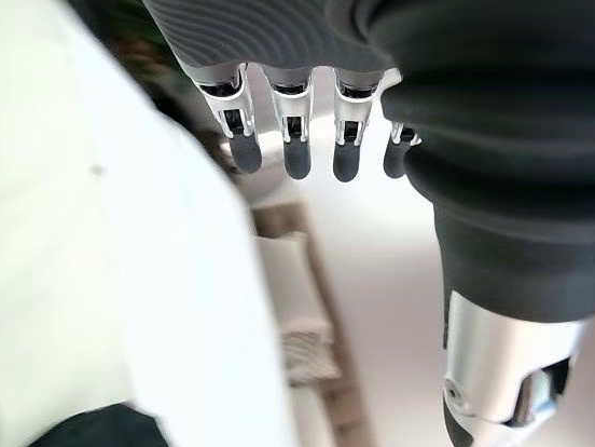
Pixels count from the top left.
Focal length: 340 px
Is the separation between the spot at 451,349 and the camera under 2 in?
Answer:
no
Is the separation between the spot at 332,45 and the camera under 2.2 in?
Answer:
no
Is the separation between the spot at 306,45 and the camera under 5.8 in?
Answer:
yes
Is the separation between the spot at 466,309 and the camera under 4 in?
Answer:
yes
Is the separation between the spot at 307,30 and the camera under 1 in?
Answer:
no
